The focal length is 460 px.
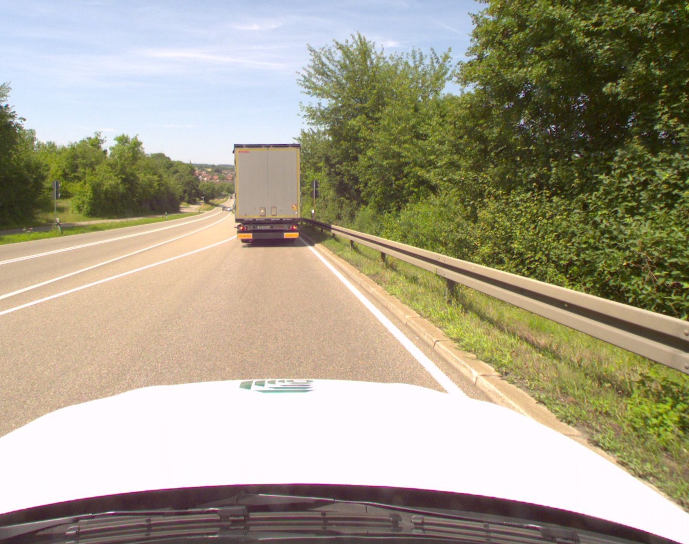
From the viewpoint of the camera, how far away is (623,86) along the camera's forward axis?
6680 mm

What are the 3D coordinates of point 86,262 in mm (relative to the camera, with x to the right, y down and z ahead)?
(-7569, -231, 12396)

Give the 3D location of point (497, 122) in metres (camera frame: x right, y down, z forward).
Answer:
(2.93, -2.94, 9.30)

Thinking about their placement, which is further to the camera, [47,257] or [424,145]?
[424,145]

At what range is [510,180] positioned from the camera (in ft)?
33.2

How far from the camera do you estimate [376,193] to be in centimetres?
2164

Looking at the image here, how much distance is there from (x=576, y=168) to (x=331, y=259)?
263 inches

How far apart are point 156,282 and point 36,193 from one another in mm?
37874

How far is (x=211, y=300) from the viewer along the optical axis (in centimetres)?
747

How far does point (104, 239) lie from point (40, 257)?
8.89 metres

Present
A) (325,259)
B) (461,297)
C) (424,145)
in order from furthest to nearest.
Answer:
(424,145)
(325,259)
(461,297)

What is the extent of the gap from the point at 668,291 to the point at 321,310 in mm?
4209

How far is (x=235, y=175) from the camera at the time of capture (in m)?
16.3

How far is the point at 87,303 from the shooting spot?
6998 mm

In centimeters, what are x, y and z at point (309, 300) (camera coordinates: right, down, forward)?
(-63, 44, 760)

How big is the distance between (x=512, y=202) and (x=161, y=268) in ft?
27.2

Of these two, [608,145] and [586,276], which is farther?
[608,145]

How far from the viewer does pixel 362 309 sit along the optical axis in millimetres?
7123

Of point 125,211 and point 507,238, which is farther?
point 125,211

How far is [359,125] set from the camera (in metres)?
22.8

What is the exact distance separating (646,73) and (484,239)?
4.88 meters

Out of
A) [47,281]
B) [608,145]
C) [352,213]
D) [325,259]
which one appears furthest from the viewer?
[352,213]

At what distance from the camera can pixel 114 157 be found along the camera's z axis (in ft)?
200
